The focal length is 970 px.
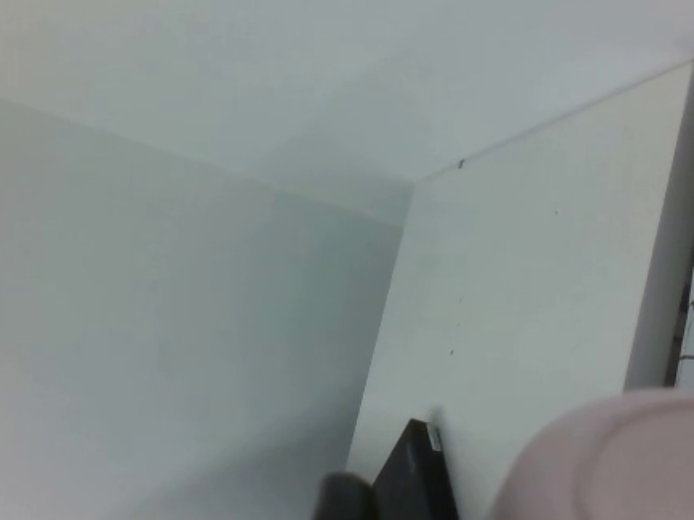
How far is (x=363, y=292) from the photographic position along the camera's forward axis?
1701mm

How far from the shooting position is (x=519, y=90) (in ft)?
3.324

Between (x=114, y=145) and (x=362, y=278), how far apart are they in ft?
1.581

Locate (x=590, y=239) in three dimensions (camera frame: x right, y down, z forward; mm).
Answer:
(222, -18, 912)

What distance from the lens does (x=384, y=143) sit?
1.297 meters

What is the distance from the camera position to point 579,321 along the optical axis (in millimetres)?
886

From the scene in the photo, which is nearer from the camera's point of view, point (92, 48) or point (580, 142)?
point (580, 142)

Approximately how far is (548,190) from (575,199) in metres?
0.067

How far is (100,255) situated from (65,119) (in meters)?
0.231

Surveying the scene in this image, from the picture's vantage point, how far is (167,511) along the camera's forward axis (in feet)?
4.975

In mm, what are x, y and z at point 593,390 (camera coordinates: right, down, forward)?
(204, 109, 828)

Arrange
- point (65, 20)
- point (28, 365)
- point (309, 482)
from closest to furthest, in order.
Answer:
point (65, 20), point (28, 365), point (309, 482)

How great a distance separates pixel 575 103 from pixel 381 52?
0.203 metres

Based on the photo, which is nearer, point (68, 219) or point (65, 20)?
point (65, 20)

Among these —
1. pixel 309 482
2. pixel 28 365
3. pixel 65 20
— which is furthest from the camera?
pixel 309 482

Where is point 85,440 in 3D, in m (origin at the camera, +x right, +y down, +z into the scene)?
(-0.406, 0.282, 1.485)

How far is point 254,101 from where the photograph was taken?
1.264 m

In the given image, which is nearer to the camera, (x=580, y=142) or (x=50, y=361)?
(x=580, y=142)

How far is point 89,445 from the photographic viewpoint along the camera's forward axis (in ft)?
4.876

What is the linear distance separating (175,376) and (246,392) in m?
0.122

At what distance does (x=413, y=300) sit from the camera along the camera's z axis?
51.36 inches

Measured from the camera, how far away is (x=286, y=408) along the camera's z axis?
5.309 feet

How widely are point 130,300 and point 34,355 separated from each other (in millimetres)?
174
